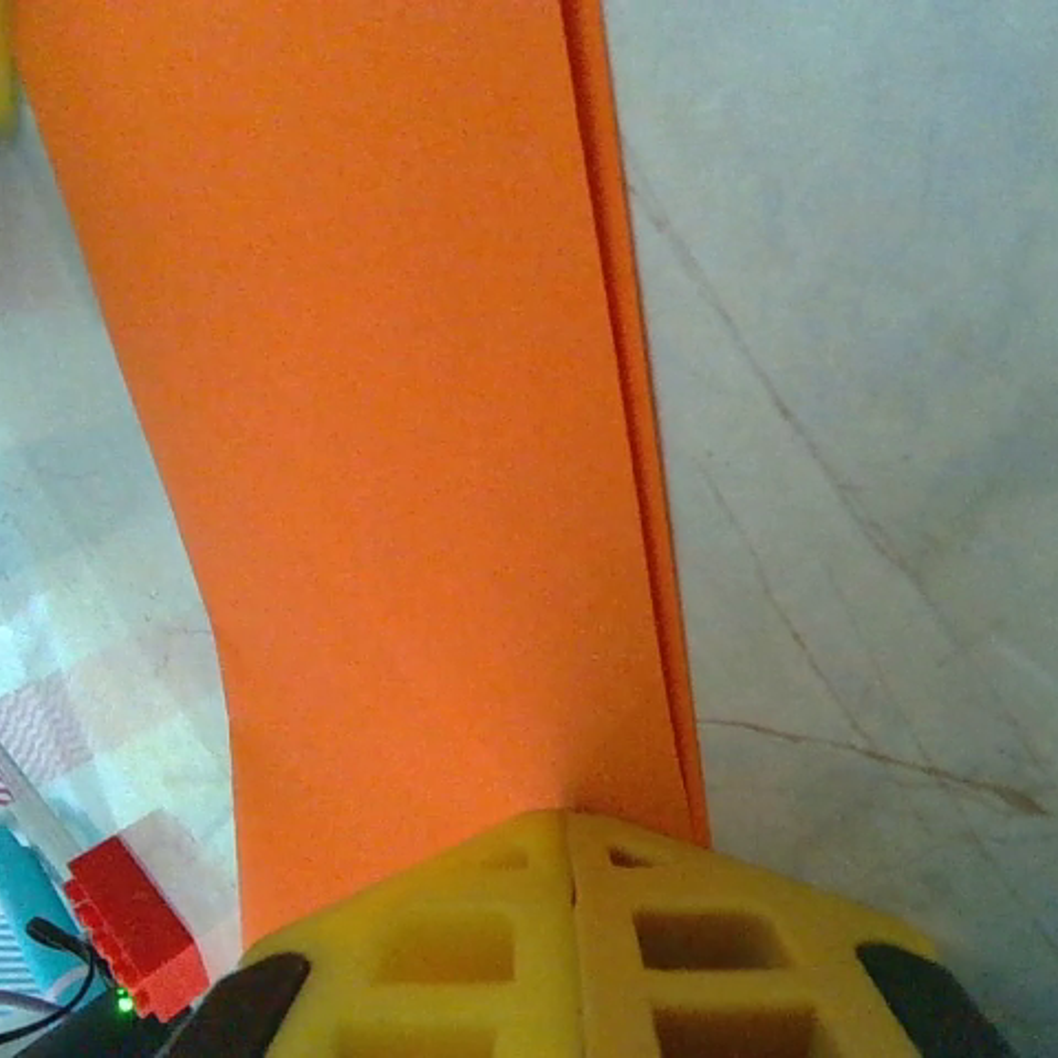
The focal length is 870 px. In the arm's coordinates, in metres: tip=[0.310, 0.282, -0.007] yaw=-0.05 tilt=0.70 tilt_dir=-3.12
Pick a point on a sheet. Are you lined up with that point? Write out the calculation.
Sheet: at (362, 397)
Spot straight below the gripper: (585, 858)
Gap right in the picture ~ -0.021 m
Gap up in the picture ~ 0.048 m
Picture right, in the arm's axes = (cos(yaw), sin(yaw)) = (cos(-0.05), sin(-0.05)) = (0.999, -0.050)
Picture up, in the arm's axes = (-sin(yaw), cos(yaw)) = (0.050, 0.999)
Move = gap right * picture right + gap up * picture up = -0.021 * (0.999, -0.050) + 0.048 * (0.050, 0.999) = (-0.019, 0.049) m
Target = tip + move = (0.310, 0.282) + (-0.019, 0.049) = (0.291, 0.331) m
Length of the move = sqrt((-0.019)**2 + 0.049**2) = 0.053 m
Lined up (within 0.02 m)? 0.053 >= 0.02, so no
